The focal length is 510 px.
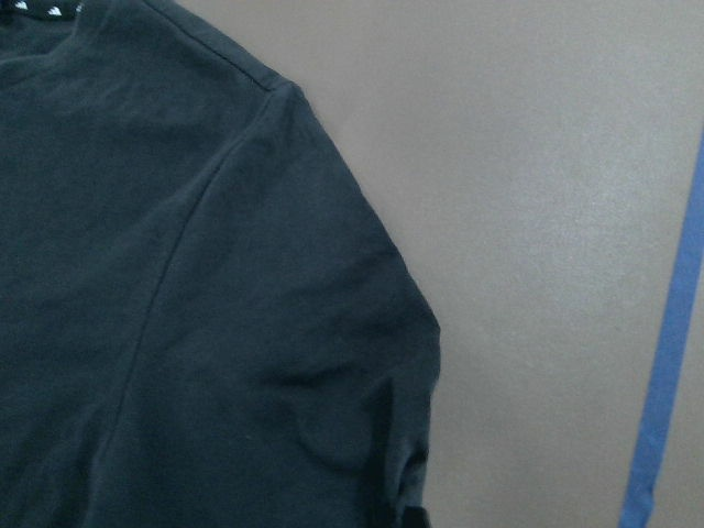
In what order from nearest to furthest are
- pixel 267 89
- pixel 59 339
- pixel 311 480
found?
pixel 311 480, pixel 59 339, pixel 267 89

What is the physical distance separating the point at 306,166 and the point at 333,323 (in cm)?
7.9

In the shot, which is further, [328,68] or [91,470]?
[328,68]

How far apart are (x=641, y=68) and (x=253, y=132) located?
0.190m

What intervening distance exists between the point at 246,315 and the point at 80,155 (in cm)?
13.0

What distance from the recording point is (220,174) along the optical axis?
0.807 ft

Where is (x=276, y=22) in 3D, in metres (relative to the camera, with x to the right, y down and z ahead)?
(-0.043, -0.133, 0.282)

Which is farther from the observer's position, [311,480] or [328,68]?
[328,68]

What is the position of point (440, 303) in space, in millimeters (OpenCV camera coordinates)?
(37, 17, 218)

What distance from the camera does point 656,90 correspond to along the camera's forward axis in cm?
23.8

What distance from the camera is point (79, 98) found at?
28.0 cm

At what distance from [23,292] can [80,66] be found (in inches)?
5.26

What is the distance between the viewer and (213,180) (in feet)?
0.805

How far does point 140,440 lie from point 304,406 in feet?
0.222

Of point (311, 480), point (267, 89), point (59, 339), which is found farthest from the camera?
point (267, 89)

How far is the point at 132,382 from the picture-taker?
0.213 metres

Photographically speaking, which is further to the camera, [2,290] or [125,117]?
[125,117]

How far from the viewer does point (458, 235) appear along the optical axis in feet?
0.745

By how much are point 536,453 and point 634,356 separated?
0.055 m

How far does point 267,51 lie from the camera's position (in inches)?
10.89

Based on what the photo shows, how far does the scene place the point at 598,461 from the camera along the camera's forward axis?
190mm

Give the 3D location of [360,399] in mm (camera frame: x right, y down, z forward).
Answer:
(3, 56, 208)

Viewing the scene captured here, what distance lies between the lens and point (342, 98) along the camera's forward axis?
0.853 feet
